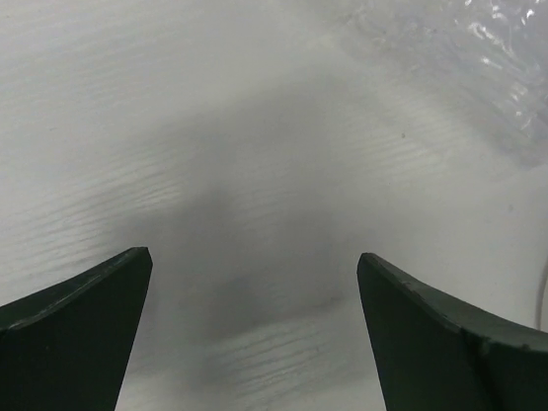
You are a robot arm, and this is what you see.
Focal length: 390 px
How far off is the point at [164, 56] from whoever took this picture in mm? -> 160 millimetres
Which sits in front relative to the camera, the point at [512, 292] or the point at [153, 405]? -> the point at [153, 405]
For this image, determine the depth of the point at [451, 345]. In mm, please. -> 75 millimetres
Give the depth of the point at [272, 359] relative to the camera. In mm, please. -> 173 millimetres
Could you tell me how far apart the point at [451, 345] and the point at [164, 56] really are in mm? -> 147 millimetres
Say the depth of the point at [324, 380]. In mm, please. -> 178 millimetres
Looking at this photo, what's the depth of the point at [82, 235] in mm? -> 157 millimetres
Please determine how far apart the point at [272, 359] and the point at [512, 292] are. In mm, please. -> 126 millimetres
